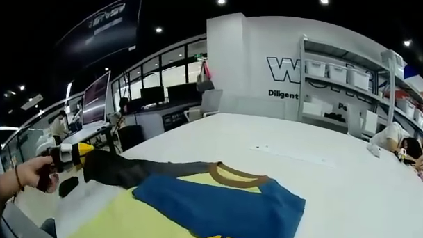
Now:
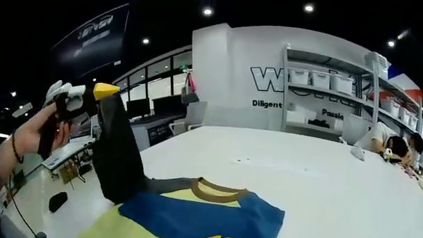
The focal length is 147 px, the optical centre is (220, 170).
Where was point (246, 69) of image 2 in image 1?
[263, 58]
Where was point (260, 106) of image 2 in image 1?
[276, 96]
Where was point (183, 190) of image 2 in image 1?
[201, 174]
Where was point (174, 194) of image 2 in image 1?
[192, 178]
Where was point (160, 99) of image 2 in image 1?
[174, 86]
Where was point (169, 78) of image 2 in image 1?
[183, 66]
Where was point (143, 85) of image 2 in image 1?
[157, 74]
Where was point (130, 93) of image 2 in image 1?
[144, 81]
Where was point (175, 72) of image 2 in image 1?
[189, 61]
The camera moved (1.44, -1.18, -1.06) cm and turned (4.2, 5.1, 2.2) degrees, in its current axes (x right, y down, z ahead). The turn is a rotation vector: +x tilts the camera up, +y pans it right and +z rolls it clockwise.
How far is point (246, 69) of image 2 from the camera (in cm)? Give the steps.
Match in image 1: (263, 58)
Lens distortion: too large to triangulate
Estimated depth ≈ 213.2 cm
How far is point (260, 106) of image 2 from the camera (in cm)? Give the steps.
Match in image 1: (276, 96)
Lens distortion: too large to triangulate
Estimated depth ≈ 237.4 cm
